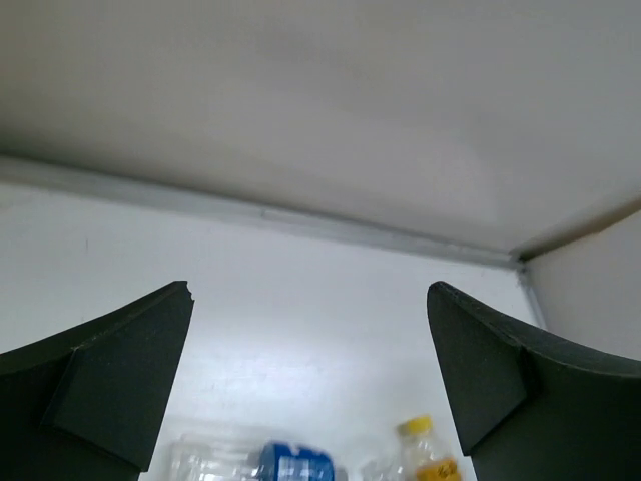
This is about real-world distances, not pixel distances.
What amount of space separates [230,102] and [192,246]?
196mm

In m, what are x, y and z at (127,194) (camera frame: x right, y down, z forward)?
(-0.262, -0.069, 0.521)

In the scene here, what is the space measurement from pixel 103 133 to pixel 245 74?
196 millimetres

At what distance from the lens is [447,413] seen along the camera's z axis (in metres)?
0.59

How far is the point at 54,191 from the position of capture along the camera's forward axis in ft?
1.57

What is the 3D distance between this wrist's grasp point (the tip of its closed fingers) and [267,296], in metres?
0.41

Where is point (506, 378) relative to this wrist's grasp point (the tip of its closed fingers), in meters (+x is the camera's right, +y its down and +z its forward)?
(0.046, 0.013, -0.064)

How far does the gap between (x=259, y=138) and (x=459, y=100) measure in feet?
0.83

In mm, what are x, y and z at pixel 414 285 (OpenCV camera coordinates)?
(159, 68, 686)

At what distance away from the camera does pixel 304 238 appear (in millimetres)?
624

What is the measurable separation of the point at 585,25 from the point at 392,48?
0.20 m

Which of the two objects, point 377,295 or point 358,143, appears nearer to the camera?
point 358,143

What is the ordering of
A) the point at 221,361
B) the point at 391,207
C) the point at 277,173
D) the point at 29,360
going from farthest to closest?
1. the point at 391,207
2. the point at 277,173
3. the point at 221,361
4. the point at 29,360

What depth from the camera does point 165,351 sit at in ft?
0.41

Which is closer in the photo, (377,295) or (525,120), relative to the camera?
(525,120)

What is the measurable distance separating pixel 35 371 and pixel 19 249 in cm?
45.9

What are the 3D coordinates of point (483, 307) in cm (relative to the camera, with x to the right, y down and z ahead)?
(4.6, 1.8, 11.2)

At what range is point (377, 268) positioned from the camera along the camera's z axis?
0.67 m

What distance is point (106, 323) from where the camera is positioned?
0.10m

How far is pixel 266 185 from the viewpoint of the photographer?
591 millimetres

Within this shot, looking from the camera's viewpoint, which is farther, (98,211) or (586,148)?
(586,148)

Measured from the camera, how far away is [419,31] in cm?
39.4

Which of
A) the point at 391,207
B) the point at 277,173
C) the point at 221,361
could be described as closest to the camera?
the point at 221,361

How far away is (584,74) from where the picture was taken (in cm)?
46.2

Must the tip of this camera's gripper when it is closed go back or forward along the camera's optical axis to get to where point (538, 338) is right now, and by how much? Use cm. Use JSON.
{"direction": "back", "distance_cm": 6.1}

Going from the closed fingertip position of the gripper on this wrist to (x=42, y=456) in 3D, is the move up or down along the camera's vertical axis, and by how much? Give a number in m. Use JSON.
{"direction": "down", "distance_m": 0.023}

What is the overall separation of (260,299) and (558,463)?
0.49m
